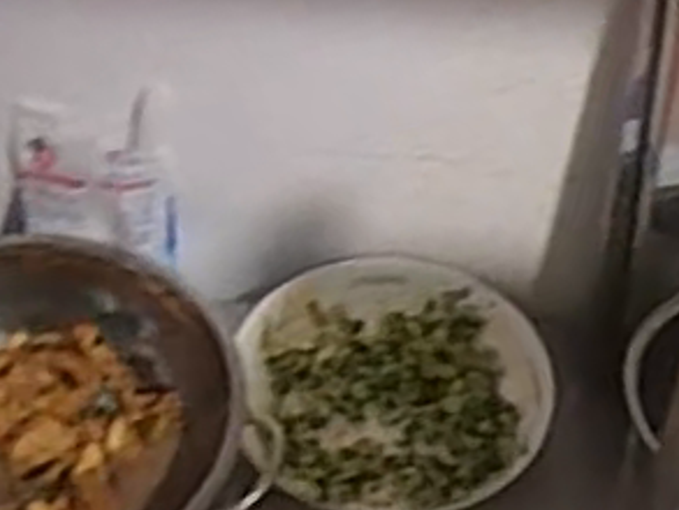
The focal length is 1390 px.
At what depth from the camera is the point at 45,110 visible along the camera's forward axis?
0.899 metres

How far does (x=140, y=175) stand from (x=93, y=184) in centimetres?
3.0

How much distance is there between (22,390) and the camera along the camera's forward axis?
902 millimetres

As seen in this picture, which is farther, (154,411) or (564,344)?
(564,344)

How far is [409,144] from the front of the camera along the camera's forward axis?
34.78 inches

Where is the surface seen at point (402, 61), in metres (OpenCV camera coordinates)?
(0.038, -0.116, 0.834)

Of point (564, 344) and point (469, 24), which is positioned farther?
point (564, 344)

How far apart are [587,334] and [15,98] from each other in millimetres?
417

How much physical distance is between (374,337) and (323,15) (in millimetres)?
234

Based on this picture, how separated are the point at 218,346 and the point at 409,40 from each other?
0.740 feet

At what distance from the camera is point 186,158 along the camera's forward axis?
91.1 centimetres

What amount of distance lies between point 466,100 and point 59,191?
0.902 feet

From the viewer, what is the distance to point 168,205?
0.928 metres

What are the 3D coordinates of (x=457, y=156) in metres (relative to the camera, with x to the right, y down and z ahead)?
(0.075, -0.063, 0.886)

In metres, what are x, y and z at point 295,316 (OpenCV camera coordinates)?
(-0.030, 0.041, 0.944)

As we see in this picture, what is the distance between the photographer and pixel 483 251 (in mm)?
938

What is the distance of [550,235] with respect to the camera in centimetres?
92.1

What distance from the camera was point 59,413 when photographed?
884 mm

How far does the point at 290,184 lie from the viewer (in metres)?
0.920

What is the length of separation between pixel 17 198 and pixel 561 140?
366 millimetres

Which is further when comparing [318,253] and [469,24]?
[318,253]
